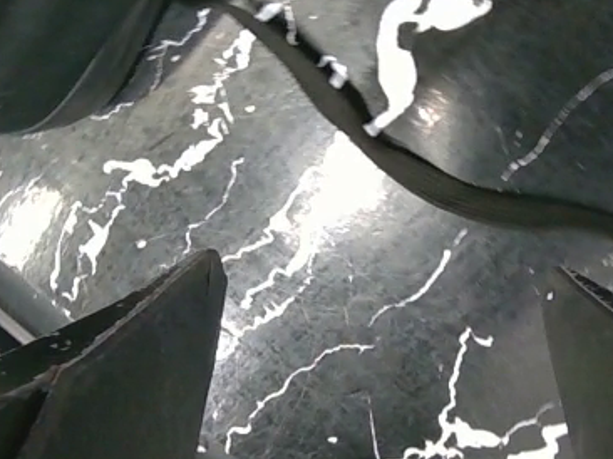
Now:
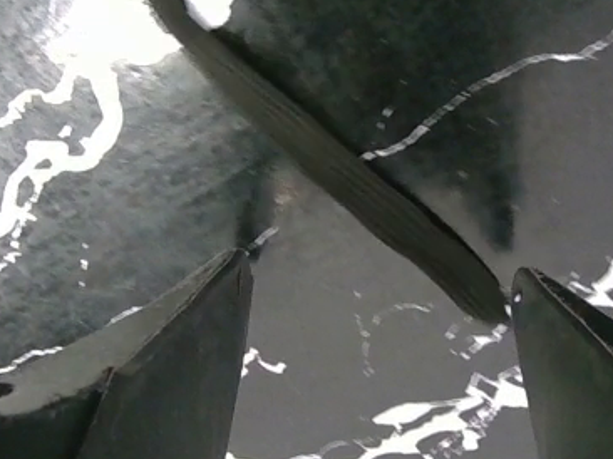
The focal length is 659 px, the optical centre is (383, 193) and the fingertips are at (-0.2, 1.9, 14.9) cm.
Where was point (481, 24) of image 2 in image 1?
[563, 64]
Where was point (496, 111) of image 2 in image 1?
[591, 117]
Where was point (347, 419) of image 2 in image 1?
[550, 378]
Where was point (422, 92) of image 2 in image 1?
[538, 116]
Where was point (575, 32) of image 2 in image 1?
out of view
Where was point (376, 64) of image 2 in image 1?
[504, 105]
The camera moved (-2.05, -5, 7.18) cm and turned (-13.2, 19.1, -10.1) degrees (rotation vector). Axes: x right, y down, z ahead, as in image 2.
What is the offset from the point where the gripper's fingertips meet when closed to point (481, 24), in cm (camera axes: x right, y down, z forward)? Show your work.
Match in image 1: (563, 64)
Lens distortion: small
Without the rotation = (563, 64) rotated by (13.2, -19.1, 10.1) degrees = (378, -80)
Shift in y = -80 - 24 = -104 px
Pixels from centre = -80 - 193 = -273 px
Depth = (focal length * move down - pixels from centre * move ahead) / shift = (659 * (-5) - (-273) * 7.18) / (-104) = (-3295 - (-1960.14)) / (-104) = -1334.86 / (-104) = 12.8 cm
Right of the camera = (x - centre x) * depth / focal length = (481 - 383) * 12.8 / 659 = 1.9 cm
Down from the camera = (y - centre y) * depth / focal length = (24 - 193) * 12.8 / 659 = -3.3 cm
Offset = (right, down, depth) - fingertips = (1.9, -3.3, 12.8) - (-0.2, 1.9, 14.9) = (2.1, -5.2, -2.1) cm
Between the fingers? no
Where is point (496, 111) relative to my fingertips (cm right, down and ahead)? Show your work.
Match in image 1: (591, 117)
Lens distortion: small
Without the rotation = (591, 117) rotated by (13.2, -19.1, 10.1) degrees = (393, -17)
Shift in y = -17 - 111 = -128 px
Pixels from centre = -17 - 193 = -210 px
Depth = (focal length * move down - pixels from centre * move ahead) / shift = (659 * (-5) - (-210) * 7.18) / (-128) = (-3295 - (-1507.8)) / (-128) = -1787.2 / (-128) = 14.0 cm
Right of the camera = (x - centre x) * depth / focal length = (496 - 383) * 14.0 / 659 = 2.4 cm
Down from the camera = (y - centre y) * depth / focal length = (111 - 193) * 14.0 / 659 = -1.7 cm
Offset = (right, down, depth) - fingertips = (2.4, -1.7, 14.0) - (-0.2, 1.9, 14.9) = (2.6, -3.6, -0.9) cm
Between the fingers? no
